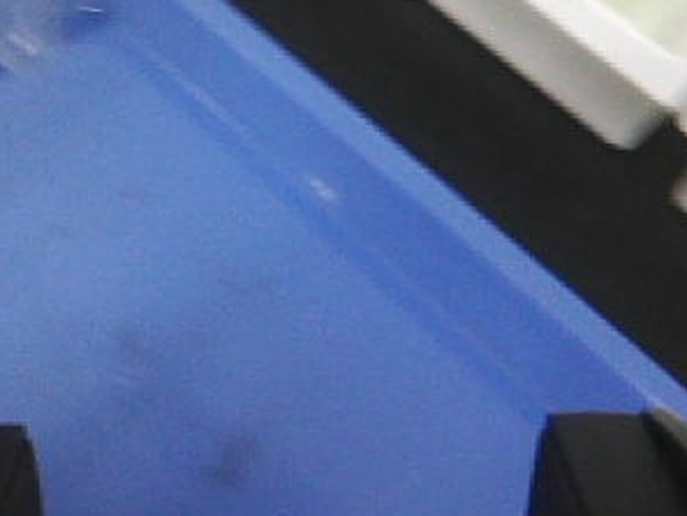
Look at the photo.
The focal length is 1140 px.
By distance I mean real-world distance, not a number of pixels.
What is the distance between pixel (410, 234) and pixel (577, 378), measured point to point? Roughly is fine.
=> ~8 centimetres
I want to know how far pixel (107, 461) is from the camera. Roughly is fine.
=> ~37 centimetres
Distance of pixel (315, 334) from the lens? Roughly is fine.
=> ~42 centimetres
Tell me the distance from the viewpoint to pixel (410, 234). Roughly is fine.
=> ~43 centimetres
